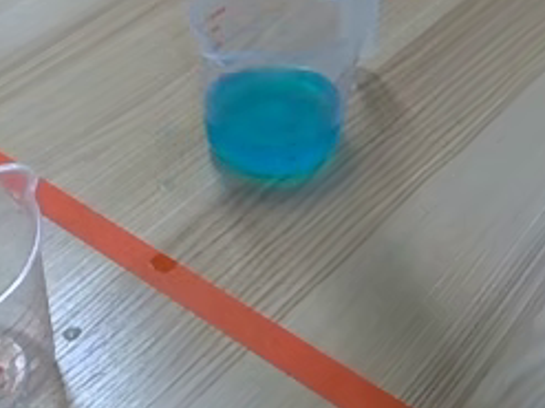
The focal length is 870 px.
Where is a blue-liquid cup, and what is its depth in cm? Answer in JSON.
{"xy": [283, 29], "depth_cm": 48.4}
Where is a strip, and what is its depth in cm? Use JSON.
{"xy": [347, 391], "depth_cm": 37.5}
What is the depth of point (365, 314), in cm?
40.4
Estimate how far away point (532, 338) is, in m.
0.388
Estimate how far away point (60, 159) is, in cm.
49.7
